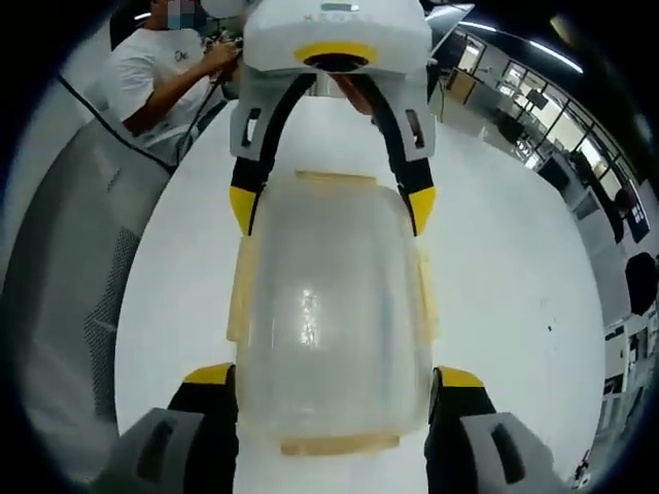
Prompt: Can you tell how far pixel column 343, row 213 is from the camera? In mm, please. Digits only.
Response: 189

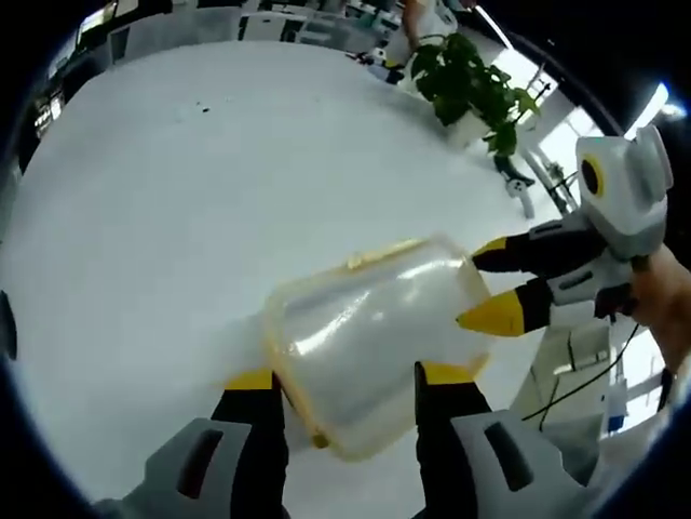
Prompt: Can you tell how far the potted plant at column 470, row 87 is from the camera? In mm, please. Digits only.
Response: 350

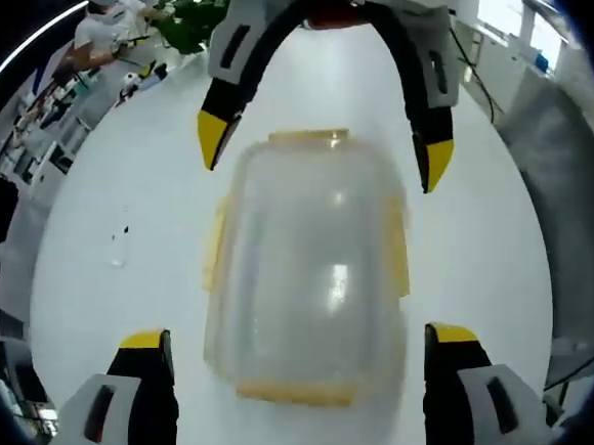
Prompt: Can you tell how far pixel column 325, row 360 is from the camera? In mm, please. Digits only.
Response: 145

